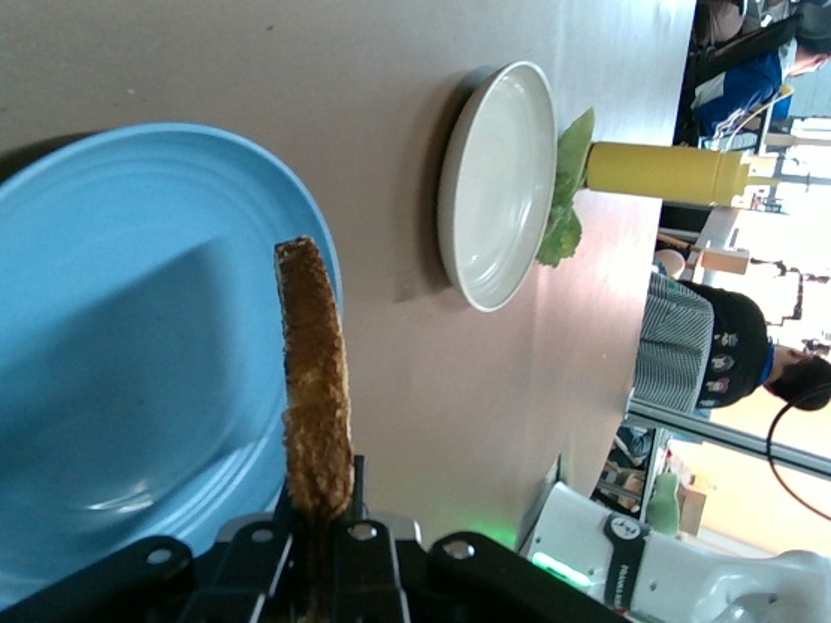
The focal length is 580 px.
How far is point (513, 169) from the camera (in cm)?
51.8
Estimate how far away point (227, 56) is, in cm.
24.9
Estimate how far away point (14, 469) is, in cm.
19.9
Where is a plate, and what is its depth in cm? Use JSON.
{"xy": [498, 175], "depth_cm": 49.9}
